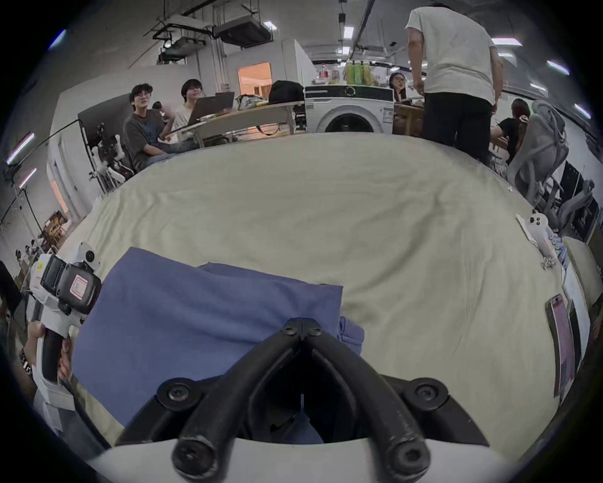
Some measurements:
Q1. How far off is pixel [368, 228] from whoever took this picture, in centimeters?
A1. 20.8 centimeters.

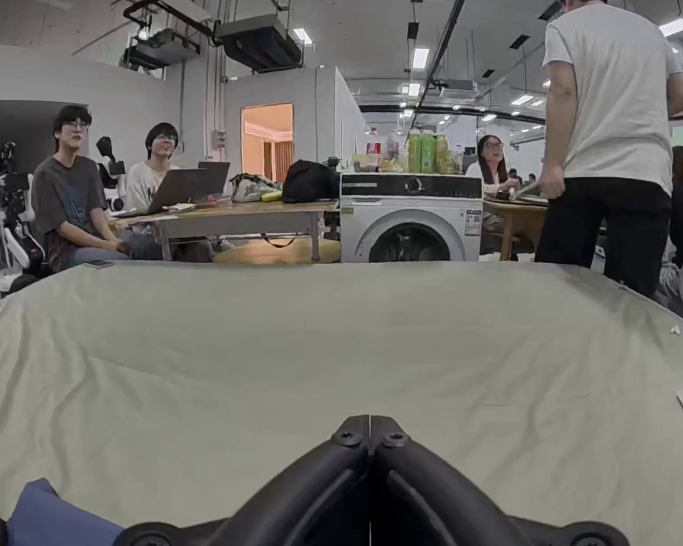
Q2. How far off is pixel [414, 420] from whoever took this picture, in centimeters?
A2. 31.5 centimeters.

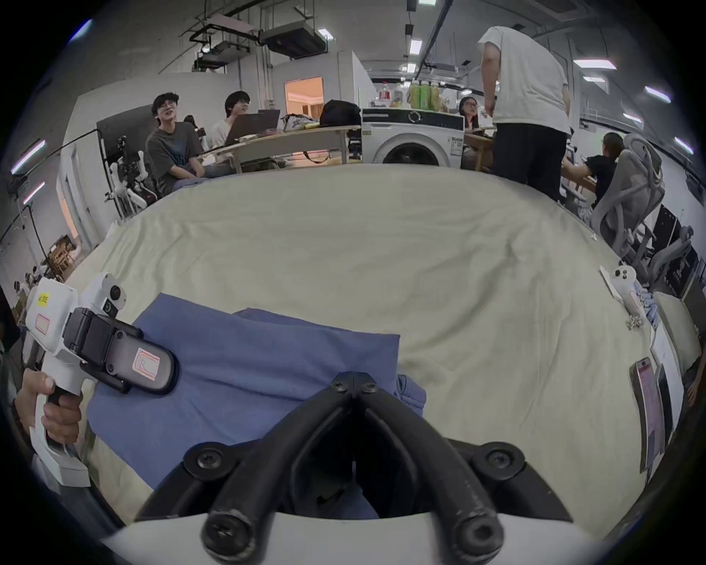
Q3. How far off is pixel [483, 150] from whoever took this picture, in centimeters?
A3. 89.9 centimeters.

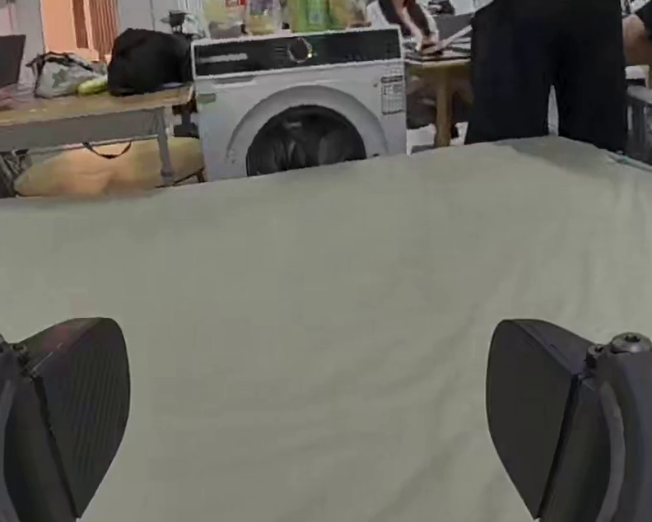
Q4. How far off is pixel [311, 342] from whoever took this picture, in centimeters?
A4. 46.6 centimeters.

